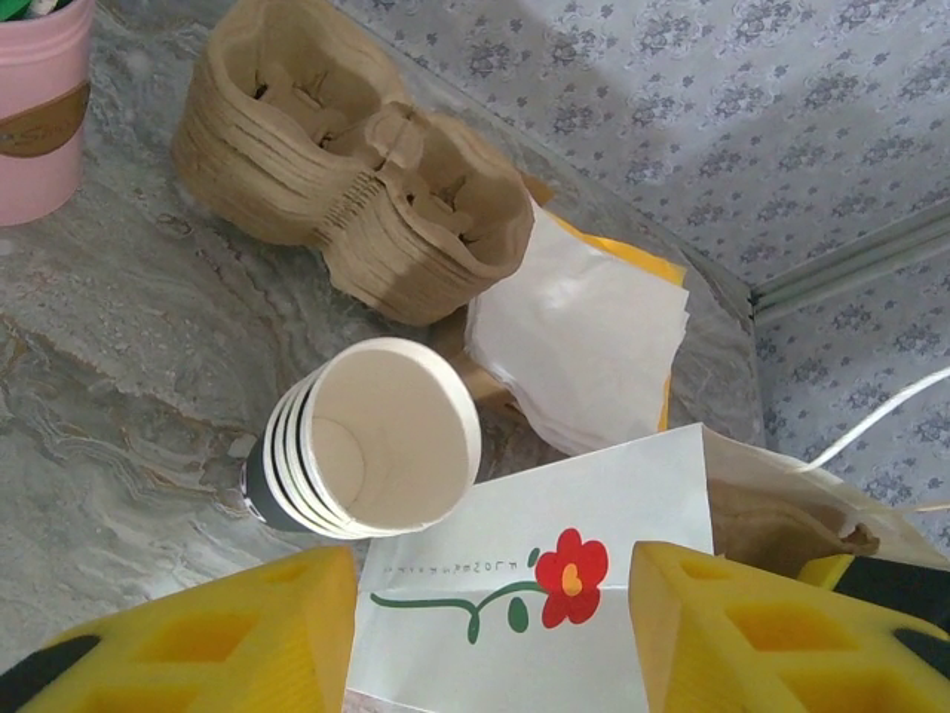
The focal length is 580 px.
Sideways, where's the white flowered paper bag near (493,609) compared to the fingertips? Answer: 0.2 centimetres right
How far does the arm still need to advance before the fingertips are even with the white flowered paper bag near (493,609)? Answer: 11.2 centimetres
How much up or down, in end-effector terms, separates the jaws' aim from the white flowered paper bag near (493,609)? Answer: 13.6 centimetres down
